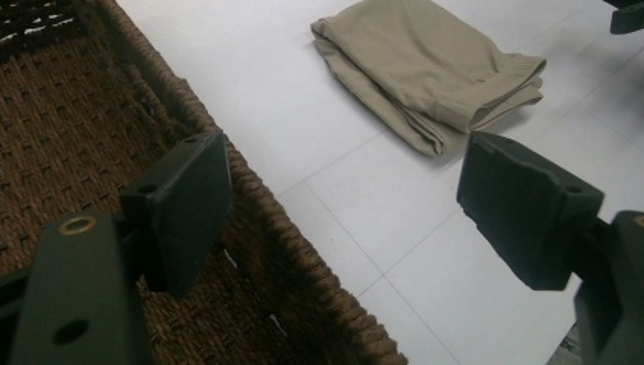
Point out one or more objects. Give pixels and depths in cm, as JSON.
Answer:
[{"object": "wicker basket", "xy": [67, 128], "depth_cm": 24.9}, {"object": "garment", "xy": [432, 69], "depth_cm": 31.3}]

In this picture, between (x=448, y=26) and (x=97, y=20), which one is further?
(x=448, y=26)

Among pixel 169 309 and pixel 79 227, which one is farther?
pixel 169 309

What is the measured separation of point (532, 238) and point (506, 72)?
0.970 ft

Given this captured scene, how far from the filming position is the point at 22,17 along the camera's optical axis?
0.279m

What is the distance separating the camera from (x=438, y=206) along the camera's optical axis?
10.35 inches

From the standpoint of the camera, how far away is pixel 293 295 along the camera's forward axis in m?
0.128

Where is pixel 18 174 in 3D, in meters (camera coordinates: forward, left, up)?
(0.226, 0.209, 0.006)

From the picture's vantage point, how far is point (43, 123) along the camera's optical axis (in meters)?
0.249

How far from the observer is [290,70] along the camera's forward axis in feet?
1.052

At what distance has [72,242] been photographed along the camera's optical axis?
0.064 m

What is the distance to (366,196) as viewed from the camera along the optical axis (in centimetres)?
25.8

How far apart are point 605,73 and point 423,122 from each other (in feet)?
0.935

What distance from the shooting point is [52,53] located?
28.5 cm

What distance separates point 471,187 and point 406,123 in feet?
0.662

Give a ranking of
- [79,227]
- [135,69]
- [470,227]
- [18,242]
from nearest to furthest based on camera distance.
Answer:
[79,227], [135,69], [18,242], [470,227]

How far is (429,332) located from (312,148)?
16.1cm

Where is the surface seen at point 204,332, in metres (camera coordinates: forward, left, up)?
(0.190, 0.068, -0.087)
